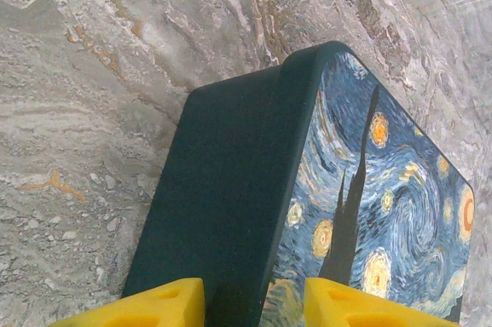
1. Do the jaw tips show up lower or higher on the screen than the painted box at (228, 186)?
lower
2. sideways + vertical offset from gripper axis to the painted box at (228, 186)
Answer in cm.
0.7 cm left, 2.1 cm up
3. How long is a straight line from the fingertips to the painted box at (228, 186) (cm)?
3.3 cm
